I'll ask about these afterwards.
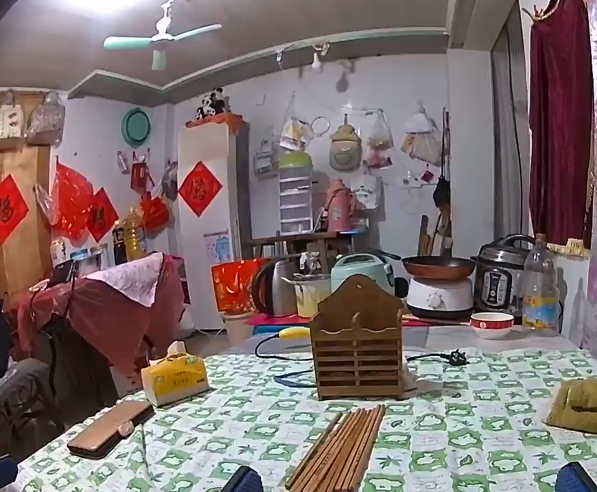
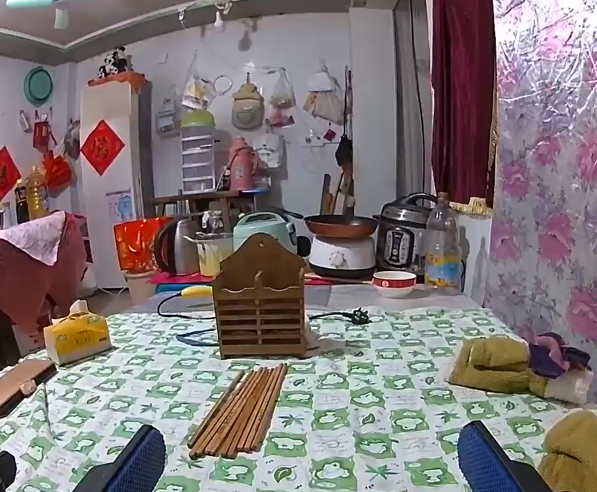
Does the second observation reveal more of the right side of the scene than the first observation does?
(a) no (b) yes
(b) yes
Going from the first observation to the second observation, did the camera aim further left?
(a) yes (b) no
(b) no
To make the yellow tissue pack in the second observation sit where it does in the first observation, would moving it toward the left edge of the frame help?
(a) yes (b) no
(b) no
